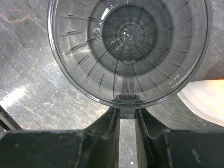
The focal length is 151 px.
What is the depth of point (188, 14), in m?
0.105
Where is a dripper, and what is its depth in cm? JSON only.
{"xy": [129, 52], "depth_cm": 15.8}
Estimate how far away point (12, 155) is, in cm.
3.1
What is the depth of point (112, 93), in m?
0.119
